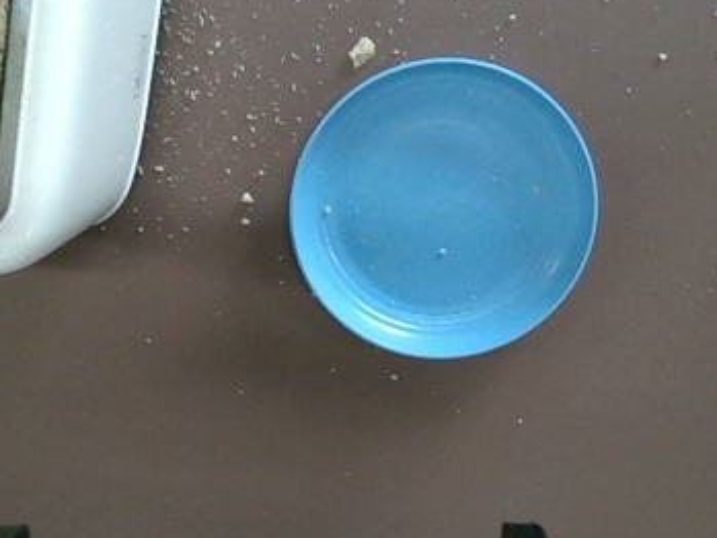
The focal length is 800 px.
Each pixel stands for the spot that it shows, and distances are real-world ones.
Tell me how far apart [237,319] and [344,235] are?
0.10 m

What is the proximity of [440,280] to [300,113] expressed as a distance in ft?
0.48

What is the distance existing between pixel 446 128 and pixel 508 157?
45 mm

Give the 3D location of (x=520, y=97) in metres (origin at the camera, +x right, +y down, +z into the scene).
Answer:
(0.101, -0.107, 0.498)

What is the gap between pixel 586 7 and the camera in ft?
1.65

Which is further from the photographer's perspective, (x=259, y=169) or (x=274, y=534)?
(x=274, y=534)

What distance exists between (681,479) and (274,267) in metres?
0.34

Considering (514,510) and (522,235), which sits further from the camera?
(514,510)

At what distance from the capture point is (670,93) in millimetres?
520

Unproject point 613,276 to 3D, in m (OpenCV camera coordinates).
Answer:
(0.174, 0.005, 0.554)

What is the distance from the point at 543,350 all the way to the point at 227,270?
228 millimetres

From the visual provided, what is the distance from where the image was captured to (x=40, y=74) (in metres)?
0.35

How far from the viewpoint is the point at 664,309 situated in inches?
22.10

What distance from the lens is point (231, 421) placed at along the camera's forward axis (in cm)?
57.6

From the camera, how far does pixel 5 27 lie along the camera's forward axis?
0.34 meters

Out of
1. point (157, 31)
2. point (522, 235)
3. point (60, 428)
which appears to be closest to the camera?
point (157, 31)

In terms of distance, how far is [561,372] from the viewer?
573 millimetres

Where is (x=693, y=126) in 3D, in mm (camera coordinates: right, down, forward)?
(218, -94, 527)

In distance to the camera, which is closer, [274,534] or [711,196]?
[711,196]

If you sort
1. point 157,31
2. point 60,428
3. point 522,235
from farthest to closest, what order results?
point 60,428 → point 522,235 → point 157,31

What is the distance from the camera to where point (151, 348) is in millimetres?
559

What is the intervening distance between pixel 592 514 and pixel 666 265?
0.20 m

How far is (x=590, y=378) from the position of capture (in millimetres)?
575
